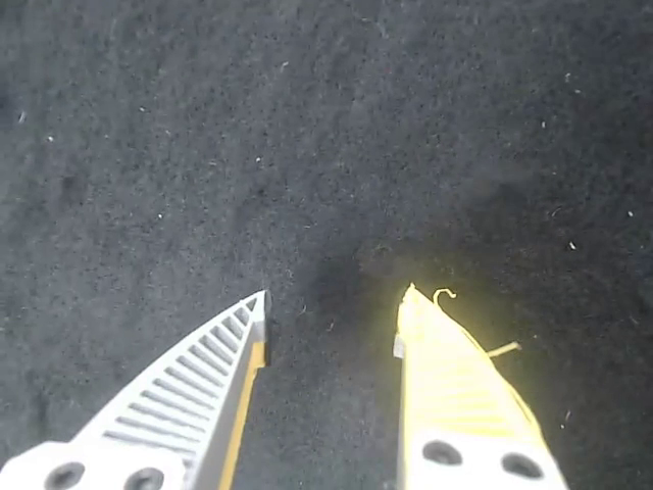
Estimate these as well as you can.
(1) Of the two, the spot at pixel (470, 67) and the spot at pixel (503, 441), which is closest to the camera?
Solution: spot at pixel (503, 441)
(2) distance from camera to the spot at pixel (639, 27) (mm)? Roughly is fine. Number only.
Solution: 124
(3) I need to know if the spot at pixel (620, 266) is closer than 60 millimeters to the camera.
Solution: No
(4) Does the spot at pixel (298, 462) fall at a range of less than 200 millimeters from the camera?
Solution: Yes
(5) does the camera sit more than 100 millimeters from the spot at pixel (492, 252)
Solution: Yes
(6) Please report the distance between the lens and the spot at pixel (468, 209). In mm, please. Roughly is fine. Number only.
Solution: 135
